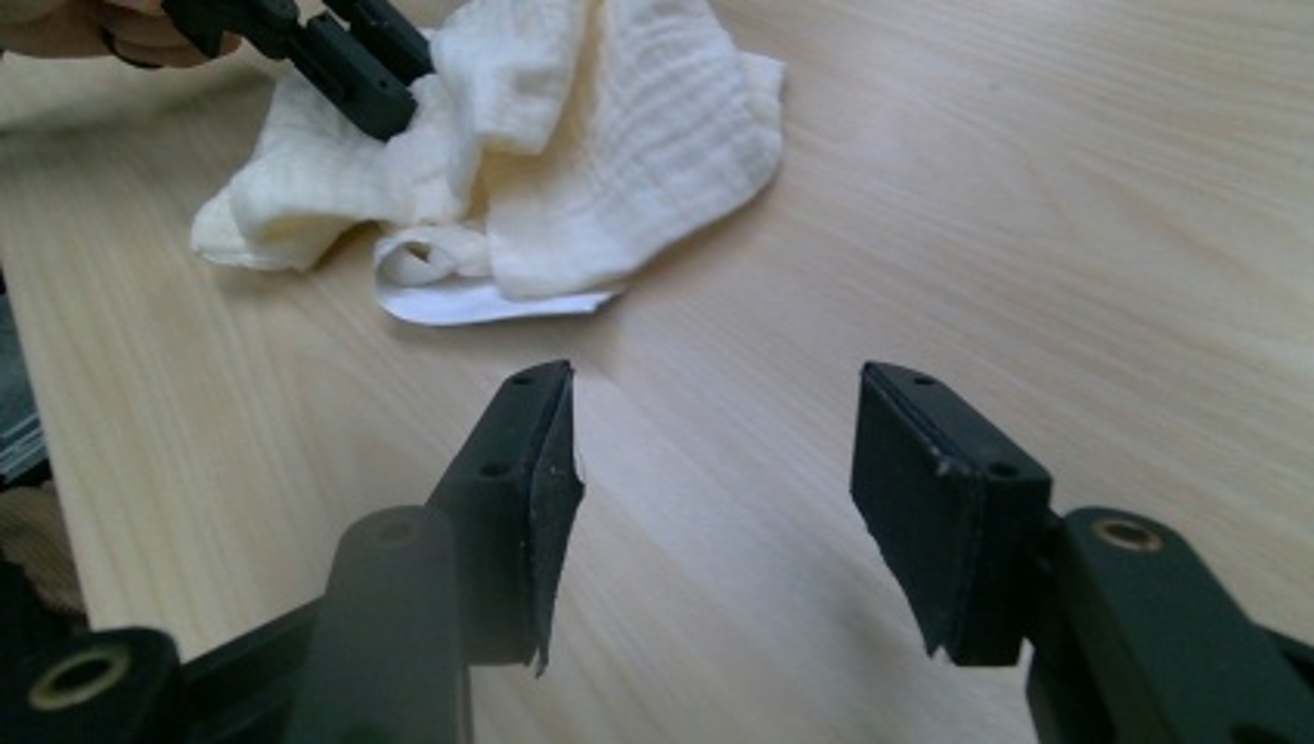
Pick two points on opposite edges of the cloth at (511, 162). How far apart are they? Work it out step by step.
Actual size ~ 16.7 cm
Edges: (249, 162), (776, 162)
Size in pixels = 776 - 249 = 527 px
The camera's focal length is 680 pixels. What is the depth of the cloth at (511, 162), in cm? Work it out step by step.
Distance = focal length * actual size / size in pixels = 680 * 16.7 / 527 = 21.5 cm
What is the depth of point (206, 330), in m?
0.205
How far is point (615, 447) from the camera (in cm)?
15.3
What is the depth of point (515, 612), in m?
0.072
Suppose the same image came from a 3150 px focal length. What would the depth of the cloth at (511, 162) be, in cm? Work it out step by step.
Distance = focal length * actual size / size in pixels = 3150 * 16.7 / 527 = 99.8 cm
